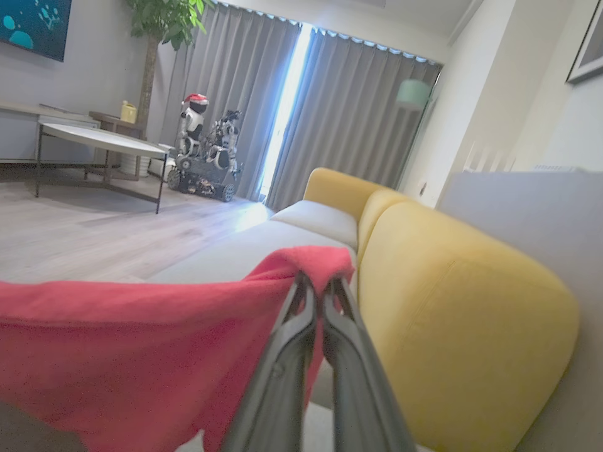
Of pixel (523, 262) and pixel (196, 137), the camera is farther from pixel (196, 137).
The distance between the lens and pixel (282, 38) is 3.66 m.
For pixel (12, 42) versus pixel (176, 107), the deeper object is pixel (176, 107).
The image puts pixel (17, 59) at a depth of 2.23 m.
The estimated depth of pixel (369, 99) from the camera is 3.58 m.
The distance from pixel (196, 137) to pixel (282, 38) is 1.48 m.
In the real scene, pixel (17, 59) and pixel (12, 42) are separated by 0.14 m, point to point.
